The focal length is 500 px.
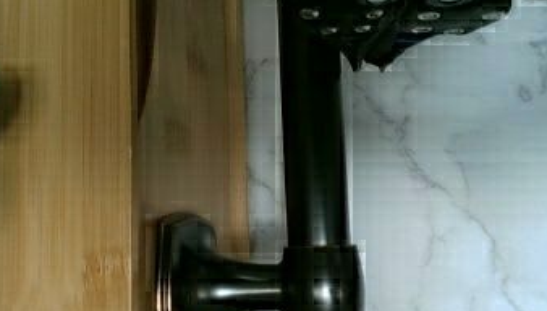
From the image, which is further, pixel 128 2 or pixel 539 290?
pixel 539 290

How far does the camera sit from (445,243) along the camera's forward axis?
22.5 centimetres

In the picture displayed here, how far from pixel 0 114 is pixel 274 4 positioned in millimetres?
155

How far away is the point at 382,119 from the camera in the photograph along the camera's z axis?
237 millimetres

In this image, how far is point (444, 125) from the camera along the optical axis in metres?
0.229

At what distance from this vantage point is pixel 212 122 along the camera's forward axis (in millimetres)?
209

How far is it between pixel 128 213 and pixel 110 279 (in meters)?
0.018

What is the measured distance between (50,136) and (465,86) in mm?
176

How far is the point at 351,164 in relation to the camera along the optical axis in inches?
9.37

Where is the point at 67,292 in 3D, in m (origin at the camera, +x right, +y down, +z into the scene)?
(-0.054, 0.036, 0.130)

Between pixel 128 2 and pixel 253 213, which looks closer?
pixel 128 2

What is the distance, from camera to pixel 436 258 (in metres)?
0.226

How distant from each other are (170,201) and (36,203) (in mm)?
39

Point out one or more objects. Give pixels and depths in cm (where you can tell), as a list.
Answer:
- dark bar handle [313,169]
- wooden stand [34,169]: 13.5 cm

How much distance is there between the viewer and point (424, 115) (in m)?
0.232

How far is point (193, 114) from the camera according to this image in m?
0.183

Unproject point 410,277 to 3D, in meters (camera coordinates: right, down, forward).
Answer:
(0.062, 0.055, 0.227)
